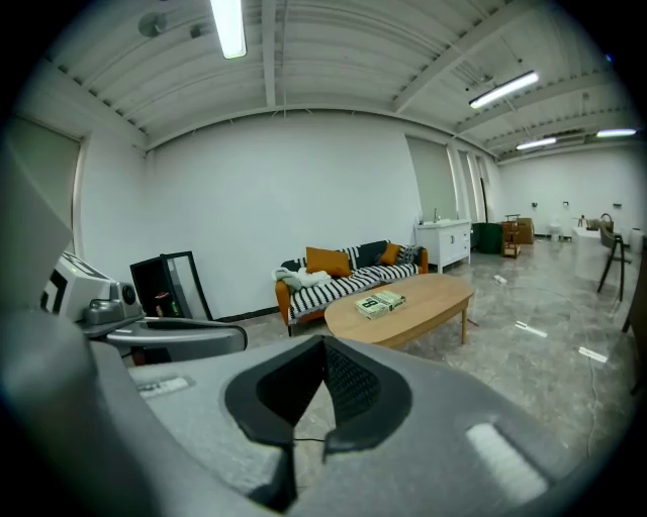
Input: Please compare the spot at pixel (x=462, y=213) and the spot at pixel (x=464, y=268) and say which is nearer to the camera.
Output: the spot at pixel (x=464, y=268)
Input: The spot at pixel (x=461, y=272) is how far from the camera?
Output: 1.93 metres
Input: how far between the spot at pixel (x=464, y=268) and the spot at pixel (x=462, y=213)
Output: 1.60 metres
